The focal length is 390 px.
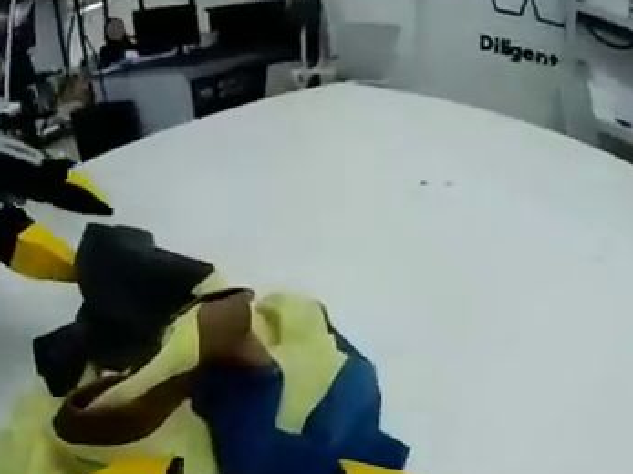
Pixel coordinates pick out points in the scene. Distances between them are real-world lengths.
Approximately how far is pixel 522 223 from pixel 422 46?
239.1cm

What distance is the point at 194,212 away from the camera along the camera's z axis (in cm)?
37.8

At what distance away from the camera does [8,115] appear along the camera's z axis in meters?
0.45

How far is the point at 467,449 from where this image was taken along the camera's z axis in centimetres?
16.8

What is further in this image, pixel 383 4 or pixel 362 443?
pixel 383 4

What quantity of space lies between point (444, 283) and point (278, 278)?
128mm

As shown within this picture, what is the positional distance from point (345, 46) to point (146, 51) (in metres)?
1.38

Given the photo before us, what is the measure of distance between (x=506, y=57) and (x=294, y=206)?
238.7cm

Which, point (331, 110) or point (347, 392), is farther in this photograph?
point (331, 110)

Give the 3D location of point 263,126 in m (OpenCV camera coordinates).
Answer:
(-0.087, -0.194, 0.650)

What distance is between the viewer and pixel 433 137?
623 millimetres

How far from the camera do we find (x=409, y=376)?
21.0 cm

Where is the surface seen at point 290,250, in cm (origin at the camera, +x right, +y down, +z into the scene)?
(-2.1, 1.1, 31.7)

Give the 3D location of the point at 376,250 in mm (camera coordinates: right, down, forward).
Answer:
(51, 11, 321)

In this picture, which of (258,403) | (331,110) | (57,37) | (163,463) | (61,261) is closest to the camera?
(163,463)

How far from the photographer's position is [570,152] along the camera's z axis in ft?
2.20

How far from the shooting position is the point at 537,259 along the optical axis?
322 mm

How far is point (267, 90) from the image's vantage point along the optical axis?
231.3 cm

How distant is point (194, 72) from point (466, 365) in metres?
2.11

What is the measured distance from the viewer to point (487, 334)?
24.0 centimetres

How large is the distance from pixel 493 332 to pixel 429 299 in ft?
0.17

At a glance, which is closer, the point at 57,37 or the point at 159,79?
the point at 159,79

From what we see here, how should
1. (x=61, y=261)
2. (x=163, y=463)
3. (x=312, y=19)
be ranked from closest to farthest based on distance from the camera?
(x=163, y=463)
(x=61, y=261)
(x=312, y=19)
